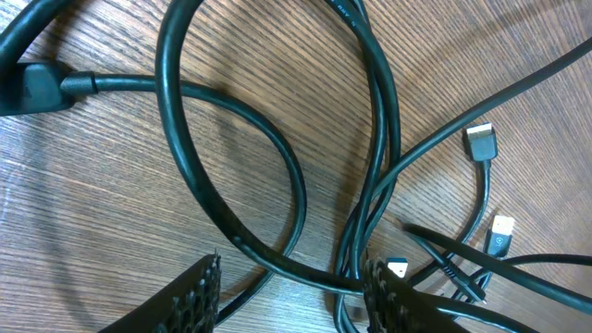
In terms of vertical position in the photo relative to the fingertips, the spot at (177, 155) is further up.
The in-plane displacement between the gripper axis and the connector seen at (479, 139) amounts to 10.5 centimeters right and 1.2 centimeters up.
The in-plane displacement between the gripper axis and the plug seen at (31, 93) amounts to 7.8 centimeters left and 5.3 centimeters up.
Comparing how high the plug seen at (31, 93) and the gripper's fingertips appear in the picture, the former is higher.
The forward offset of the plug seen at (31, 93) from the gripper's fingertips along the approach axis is 1.8 centimeters.
